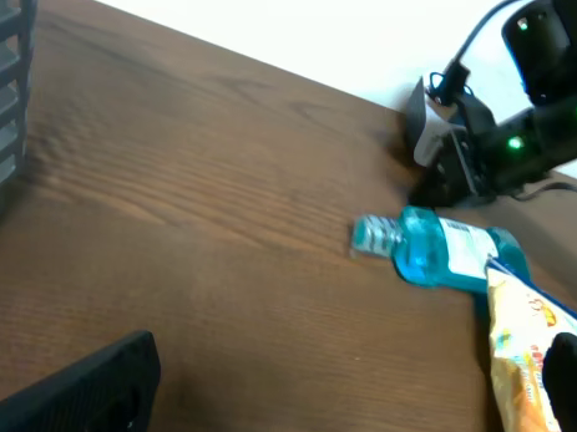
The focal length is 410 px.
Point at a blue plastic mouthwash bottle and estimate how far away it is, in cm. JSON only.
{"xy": [439, 249], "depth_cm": 35.3}
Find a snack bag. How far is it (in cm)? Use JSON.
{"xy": [530, 316], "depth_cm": 32.2}
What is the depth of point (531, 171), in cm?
33.5
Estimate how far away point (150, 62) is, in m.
0.446
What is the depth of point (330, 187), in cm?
41.2
